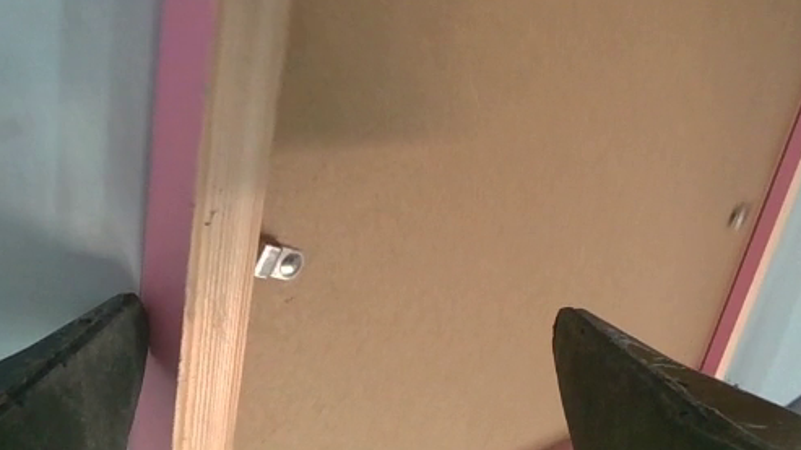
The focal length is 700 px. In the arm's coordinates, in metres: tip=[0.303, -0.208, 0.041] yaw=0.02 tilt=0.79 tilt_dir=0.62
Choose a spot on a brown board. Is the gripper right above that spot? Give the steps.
Brown board: at (564, 2)
Where the gripper would land: (288, 278)
Gap right in the picture ≈ 0.098 m
Gap up in the picture ≈ 0.054 m
Picture right, in the arm's axes = (cos(yaw), sin(yaw)) = (cos(0.02), sin(0.02)) = (1.000, 0.020)
Picture up, in the arm's axes = (-sin(yaw), cos(yaw)) = (-0.020, 1.000)
Move = gap right × picture right + gap up × picture up = 0.098 × (1.000, 0.020) + 0.054 × (-0.020, 1.000) = (0.097, 0.056) m
New position = tip + move = (0.303, -0.208) + (0.097, 0.056) = (0.400, -0.152) m
Distance to move = √(0.097² + 0.056²) = 0.112 m
Lined up (within 0.02 m)? 0.112 ≥ 0.02, so no
